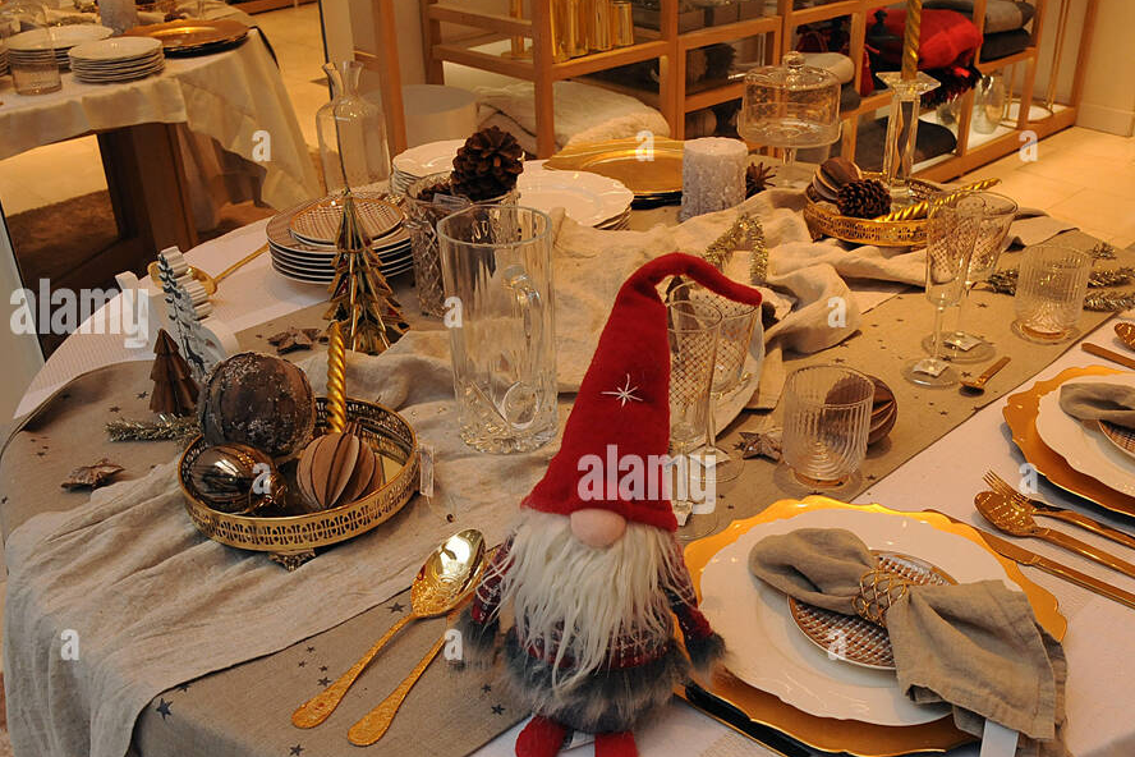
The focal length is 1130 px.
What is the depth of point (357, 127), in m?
1.58
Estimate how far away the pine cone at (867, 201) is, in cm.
172.6
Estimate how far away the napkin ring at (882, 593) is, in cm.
93.9
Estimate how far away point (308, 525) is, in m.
1.07
